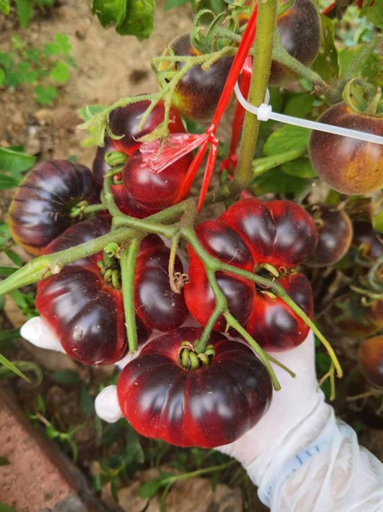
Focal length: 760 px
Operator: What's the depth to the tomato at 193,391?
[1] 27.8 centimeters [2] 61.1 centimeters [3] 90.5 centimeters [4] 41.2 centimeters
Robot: [4]
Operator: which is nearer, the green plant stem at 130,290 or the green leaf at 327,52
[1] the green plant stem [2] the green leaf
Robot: [1]
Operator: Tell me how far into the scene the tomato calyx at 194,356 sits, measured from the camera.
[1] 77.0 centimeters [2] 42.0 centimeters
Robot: [2]
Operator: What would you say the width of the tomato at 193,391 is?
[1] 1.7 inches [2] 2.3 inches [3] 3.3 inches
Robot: [3]
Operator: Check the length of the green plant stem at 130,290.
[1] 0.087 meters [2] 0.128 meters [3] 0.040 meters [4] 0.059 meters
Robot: [4]
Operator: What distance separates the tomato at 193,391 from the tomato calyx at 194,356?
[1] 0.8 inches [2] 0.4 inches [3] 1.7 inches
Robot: [1]
